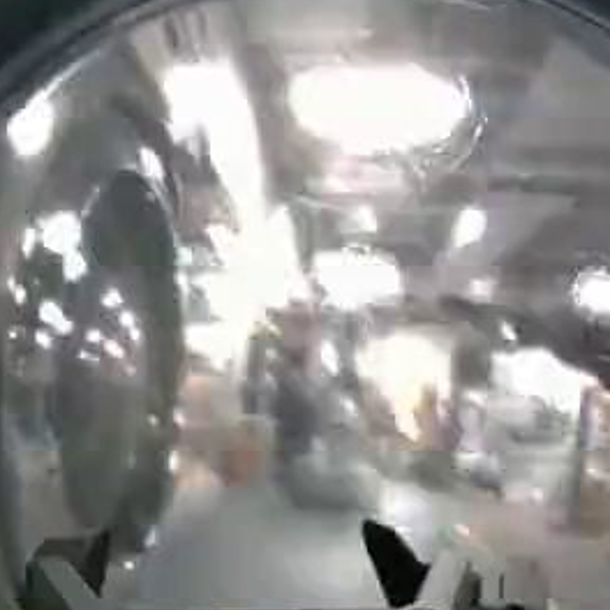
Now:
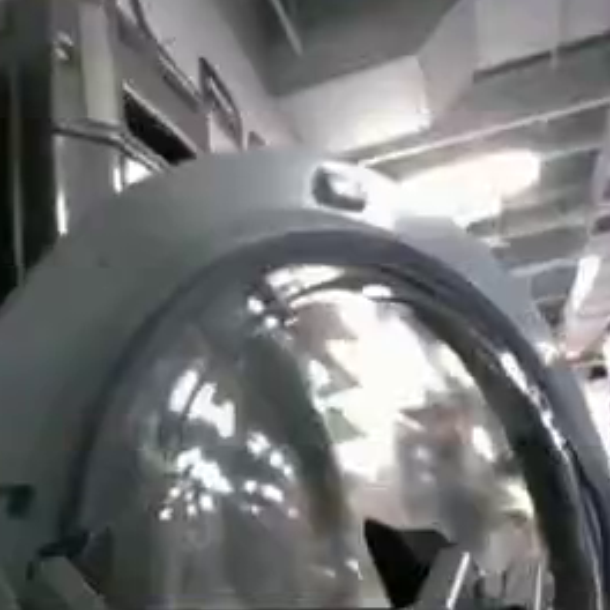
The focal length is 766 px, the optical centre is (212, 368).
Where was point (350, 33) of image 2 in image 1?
out of view
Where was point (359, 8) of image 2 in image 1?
out of view
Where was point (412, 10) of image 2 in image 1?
out of view
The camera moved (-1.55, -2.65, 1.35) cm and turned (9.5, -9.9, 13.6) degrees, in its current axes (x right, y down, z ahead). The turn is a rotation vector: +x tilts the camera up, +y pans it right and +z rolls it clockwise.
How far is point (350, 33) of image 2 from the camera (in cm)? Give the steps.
Match in image 1: out of view, so can't triangulate
Estimated depth ~ 550.2 cm
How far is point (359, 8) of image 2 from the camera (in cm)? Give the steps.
Match in image 1: out of view, so can't triangulate
Estimated depth ~ 549.9 cm
